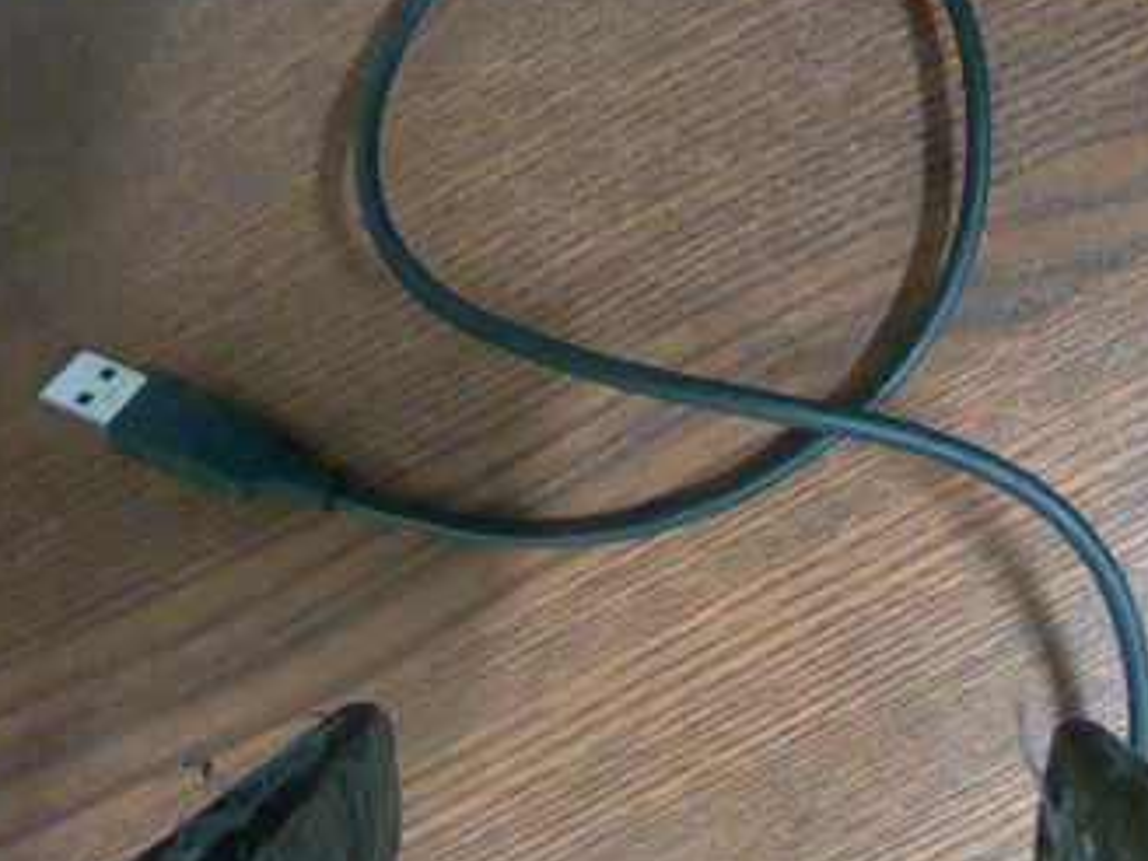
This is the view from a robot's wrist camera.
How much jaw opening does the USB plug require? about 0.015 meters
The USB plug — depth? about 0.189 meters
